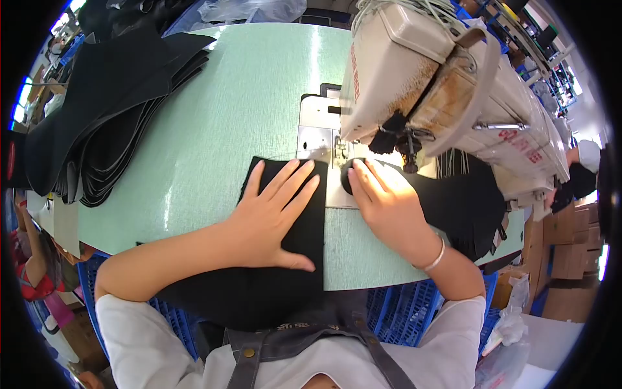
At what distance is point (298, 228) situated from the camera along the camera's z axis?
9.84 inches

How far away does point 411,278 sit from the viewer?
0.271m

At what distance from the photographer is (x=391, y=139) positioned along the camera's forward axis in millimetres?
134

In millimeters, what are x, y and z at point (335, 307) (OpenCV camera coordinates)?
(58, 250, 382)

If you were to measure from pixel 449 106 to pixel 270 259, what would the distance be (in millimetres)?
231

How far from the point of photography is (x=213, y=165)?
0.862 feet

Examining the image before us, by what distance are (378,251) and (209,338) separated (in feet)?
1.135

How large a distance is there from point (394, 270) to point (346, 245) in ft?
0.296

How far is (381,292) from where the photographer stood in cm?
77.3

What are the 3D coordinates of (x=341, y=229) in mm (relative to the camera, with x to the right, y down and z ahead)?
(45, 50, 272)

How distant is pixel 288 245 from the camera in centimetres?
24.4

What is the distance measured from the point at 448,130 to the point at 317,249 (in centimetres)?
20.9

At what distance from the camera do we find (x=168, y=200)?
0.246 meters

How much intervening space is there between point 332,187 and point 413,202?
0.113 meters

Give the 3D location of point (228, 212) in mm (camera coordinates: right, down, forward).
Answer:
(-111, 26, 255)

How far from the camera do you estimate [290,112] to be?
0.951 feet

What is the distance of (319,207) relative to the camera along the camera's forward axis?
0.264 metres

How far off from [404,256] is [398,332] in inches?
23.37
